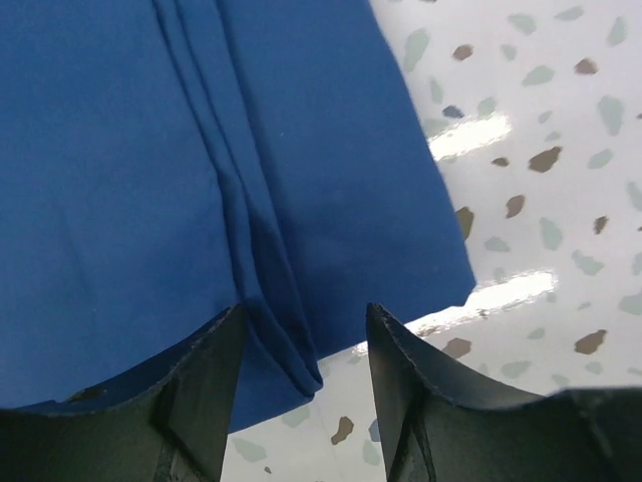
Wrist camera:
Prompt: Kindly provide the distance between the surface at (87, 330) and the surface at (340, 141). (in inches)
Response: They're about 6 in apart.

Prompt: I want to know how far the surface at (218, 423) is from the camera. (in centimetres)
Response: 11 cm or so.

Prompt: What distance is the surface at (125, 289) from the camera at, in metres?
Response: About 0.19 m.

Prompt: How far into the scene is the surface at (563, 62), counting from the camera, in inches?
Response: The camera is 8 in from the surface at (563, 62).

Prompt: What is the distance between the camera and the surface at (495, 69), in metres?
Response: Approximately 0.21 m.

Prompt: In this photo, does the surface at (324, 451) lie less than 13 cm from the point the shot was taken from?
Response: no

